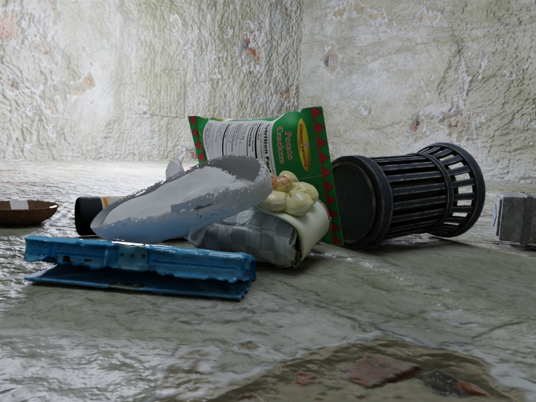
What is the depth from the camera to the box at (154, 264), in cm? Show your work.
Opposite edges: (24, 257), (255, 277)
Actual size parallel to the image plane ≈ 24.6 cm
Size in pixels = √((255 − 24)² + (277 − 257)²) = 232 px
Focal length ≈ 510 px
Depth = focal length × actual size / size in pixels = 510 × 24.6 / 232 = 54.1 cm
